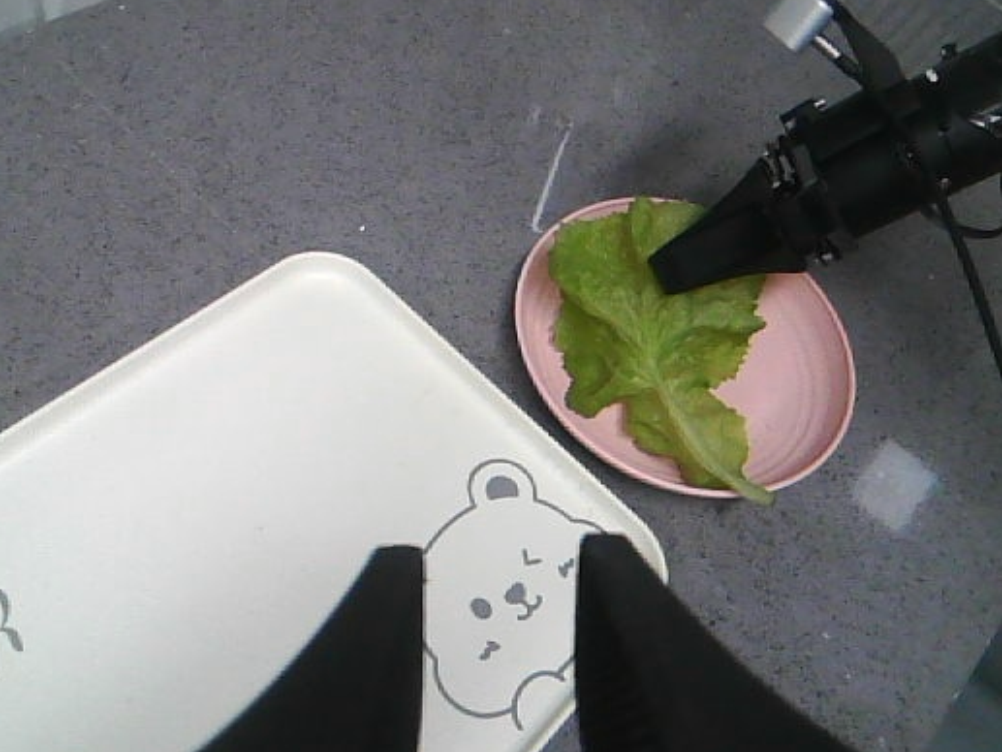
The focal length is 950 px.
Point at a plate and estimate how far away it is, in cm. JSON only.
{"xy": [795, 384], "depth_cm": 54.4}
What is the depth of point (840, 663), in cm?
46.4
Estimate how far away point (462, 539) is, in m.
0.453
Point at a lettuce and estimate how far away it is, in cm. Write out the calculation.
Location: (644, 349)
Edge pixels: (564, 355), (748, 349)
Apparent span = sqrt((748 - 564)**2 + (355 - 349)**2) = 184 px
Real span ~ 10.2 cm
Depth = focal length * real span / apparent span = 950 * 10.2 / 184 = 52.7 cm
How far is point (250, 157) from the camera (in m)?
0.558
